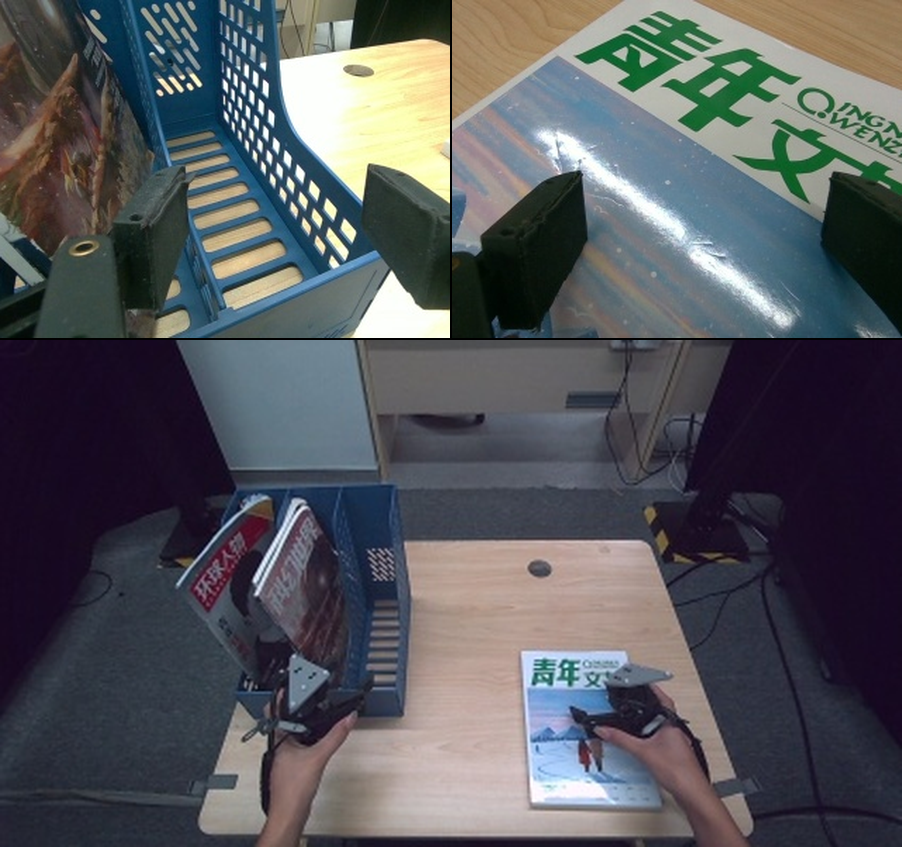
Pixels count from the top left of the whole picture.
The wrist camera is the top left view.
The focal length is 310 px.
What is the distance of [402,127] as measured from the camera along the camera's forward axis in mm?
358

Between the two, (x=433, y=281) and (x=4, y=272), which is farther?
(x=4, y=272)

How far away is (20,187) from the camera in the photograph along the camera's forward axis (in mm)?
108

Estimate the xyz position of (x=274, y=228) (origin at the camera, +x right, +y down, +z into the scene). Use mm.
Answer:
(40, 48, 243)

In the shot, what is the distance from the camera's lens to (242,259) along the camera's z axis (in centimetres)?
22.6

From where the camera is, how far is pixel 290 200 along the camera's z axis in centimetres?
22.7

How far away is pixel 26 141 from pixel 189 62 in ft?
0.698

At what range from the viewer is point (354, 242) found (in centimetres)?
16.2

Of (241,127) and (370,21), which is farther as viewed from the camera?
(370,21)

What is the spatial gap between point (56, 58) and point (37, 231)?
105mm

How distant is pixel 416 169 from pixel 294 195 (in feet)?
0.551

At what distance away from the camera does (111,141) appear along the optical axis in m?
0.215

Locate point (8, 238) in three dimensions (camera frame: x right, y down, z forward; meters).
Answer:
(-0.070, 0.023, 0.103)

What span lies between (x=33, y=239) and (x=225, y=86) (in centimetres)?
24.1

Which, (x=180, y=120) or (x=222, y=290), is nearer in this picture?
(x=222, y=290)

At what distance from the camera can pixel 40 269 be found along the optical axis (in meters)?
0.102

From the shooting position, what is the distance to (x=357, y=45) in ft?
4.739

